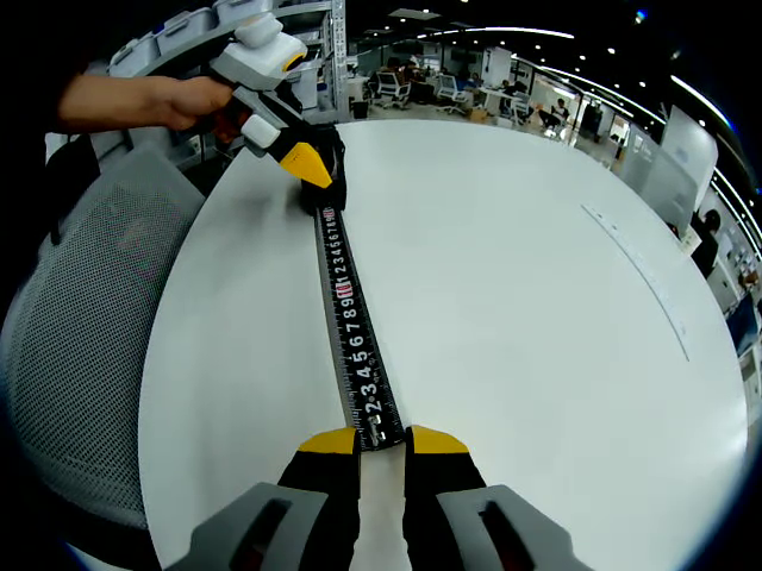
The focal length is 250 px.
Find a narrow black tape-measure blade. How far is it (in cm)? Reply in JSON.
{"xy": [369, 399], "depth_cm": 12.1}
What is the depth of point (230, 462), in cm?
10.9
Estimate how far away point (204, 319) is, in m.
0.168
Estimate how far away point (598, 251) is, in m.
0.228
